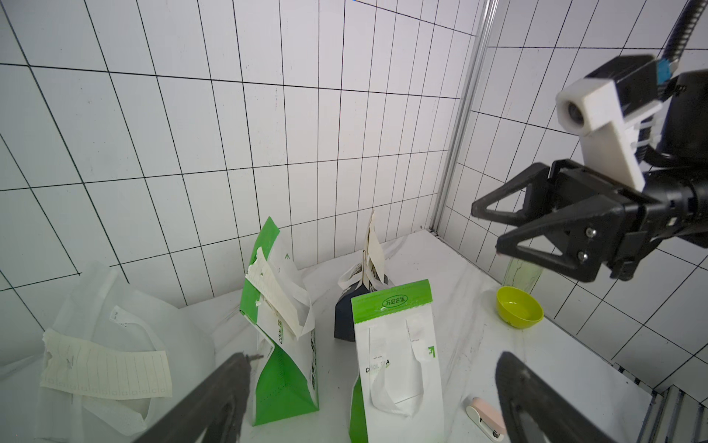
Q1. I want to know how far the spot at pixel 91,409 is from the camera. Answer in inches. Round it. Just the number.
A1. 10

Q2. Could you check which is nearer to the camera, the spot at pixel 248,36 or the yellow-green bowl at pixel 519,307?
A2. spot at pixel 248,36

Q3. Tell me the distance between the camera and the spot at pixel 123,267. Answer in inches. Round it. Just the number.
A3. 20

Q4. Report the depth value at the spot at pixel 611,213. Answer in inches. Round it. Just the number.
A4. 7

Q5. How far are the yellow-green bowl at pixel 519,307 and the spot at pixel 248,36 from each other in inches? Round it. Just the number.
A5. 34

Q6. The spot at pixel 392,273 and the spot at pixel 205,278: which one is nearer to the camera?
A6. spot at pixel 205,278

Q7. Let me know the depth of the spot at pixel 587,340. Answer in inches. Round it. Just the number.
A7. 26

